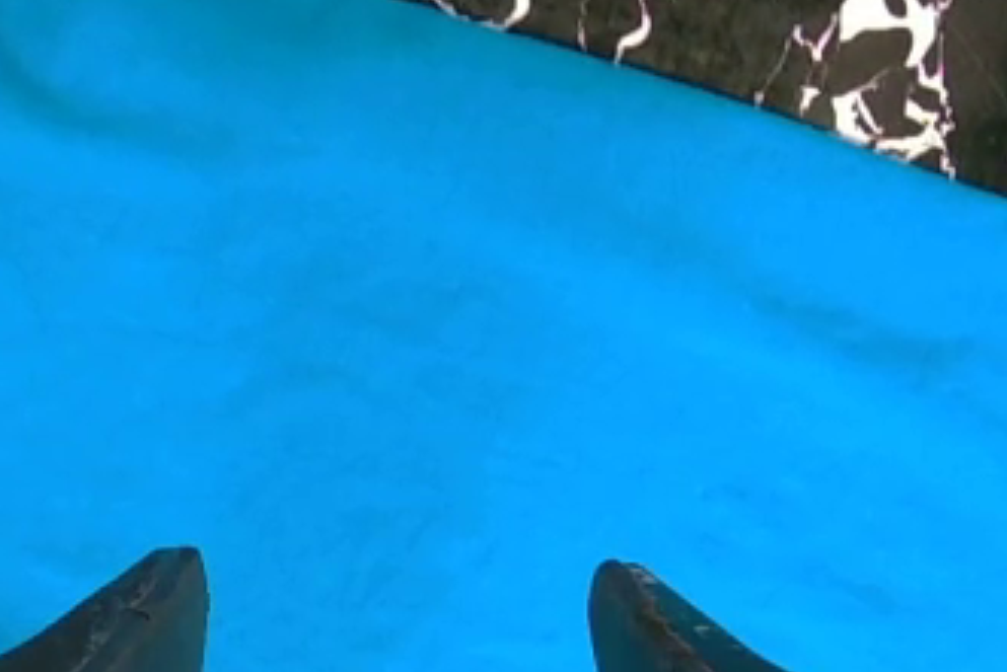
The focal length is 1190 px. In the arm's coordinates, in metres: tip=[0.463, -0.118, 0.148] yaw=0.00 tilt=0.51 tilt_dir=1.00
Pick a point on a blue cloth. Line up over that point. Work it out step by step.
Blue cloth: at (117, 235)
Spot straight below the gripper: (237, 267)
Gap right in the image ≈ -0.025 m
Gap up in the image ≈ 0.009 m
Image right, in the arm's axes = (cos(yaw), sin(yaw)) = (cos(0.00), sin(0.00)) = (1.000, 0.000)
Image up, in the arm's axes = (-sin(yaw), cos(yaw)) = (0.000, 1.000)
Move = gap right · image right + gap up · image up = -0.025 · (1.000, 0.000) + 0.009 · (0.000, 1.000) = (-0.025, 0.009) m
Goal = tip + move = (0.463, -0.118) + (-0.025, 0.009) = (0.438, -0.109) m
Distance to move = √((-0.025)² + 0.009²) = 0.027 m
Lined up already (within 0.02 m)? 0.027 ≥ 0.02, so no
